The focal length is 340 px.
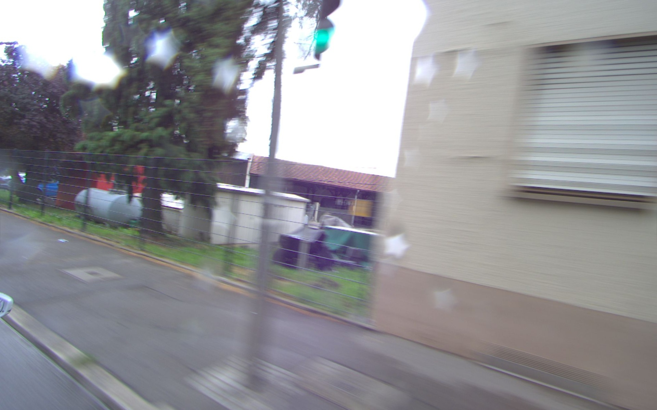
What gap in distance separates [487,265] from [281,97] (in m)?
2.59

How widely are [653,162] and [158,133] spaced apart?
27.7 feet

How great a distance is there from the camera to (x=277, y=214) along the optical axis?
2581 millimetres

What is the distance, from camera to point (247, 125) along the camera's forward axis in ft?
25.3

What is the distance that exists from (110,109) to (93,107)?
1.15 feet

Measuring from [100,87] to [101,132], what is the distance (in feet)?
3.75

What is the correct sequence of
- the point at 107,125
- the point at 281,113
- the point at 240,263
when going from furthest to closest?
the point at 107,125
the point at 240,263
the point at 281,113

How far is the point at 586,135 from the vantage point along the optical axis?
310 centimetres

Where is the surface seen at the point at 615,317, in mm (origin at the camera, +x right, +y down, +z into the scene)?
(2470, 864, 2927)

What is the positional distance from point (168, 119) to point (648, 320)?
9.43m

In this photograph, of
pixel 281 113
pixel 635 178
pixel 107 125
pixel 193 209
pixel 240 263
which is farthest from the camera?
pixel 193 209

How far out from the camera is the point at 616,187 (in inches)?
115

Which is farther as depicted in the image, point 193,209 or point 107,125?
point 193,209

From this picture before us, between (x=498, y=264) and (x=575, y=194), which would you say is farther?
(x=498, y=264)

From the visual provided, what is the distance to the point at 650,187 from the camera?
2822 millimetres

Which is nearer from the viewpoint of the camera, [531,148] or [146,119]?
[531,148]

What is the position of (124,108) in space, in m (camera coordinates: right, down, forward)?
(-5.15, -2.55, 8.48)

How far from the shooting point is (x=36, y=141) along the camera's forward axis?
14.0 metres

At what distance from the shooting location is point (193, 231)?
39.2ft

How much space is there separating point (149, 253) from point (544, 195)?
673 centimetres

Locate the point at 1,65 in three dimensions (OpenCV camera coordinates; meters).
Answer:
(-14.00, -6.10, 14.38)

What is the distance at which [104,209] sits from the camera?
12.3 metres

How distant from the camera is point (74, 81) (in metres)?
8.84
